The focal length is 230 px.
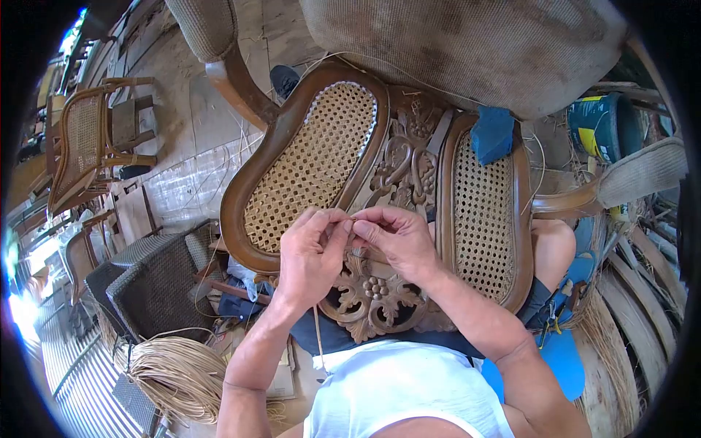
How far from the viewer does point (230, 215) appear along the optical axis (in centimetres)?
33.0

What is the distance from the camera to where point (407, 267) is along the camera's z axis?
0.881ft

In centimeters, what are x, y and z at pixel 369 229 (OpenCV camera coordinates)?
(2.4, -0.1, 29.3)

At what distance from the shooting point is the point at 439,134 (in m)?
0.409

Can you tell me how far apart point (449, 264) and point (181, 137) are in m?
1.159

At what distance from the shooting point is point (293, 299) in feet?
0.818

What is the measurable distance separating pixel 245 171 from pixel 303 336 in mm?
340

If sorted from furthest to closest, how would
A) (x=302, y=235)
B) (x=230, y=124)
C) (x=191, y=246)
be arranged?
(x=191, y=246) > (x=230, y=124) > (x=302, y=235)

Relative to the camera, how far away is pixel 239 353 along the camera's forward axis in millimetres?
276

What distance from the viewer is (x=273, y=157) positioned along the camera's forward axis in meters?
0.350

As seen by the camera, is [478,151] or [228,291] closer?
[478,151]

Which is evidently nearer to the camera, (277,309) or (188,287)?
(277,309)

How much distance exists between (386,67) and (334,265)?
0.384 metres

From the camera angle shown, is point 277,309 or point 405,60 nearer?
point 277,309

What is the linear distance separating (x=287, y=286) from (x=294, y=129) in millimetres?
268

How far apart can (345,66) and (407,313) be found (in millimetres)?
539

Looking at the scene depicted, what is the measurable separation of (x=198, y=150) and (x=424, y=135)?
3.010 ft

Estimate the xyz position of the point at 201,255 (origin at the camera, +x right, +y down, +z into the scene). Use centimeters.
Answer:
(-81.6, 13.8, 102.6)

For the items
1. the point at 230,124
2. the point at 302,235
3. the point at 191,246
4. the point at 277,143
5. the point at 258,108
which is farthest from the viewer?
the point at 191,246

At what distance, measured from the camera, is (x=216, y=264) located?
2.941ft

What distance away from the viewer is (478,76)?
0.284 metres

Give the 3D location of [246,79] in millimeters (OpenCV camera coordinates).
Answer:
(-153, -221, 248)

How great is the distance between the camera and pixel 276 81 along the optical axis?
0.590 metres
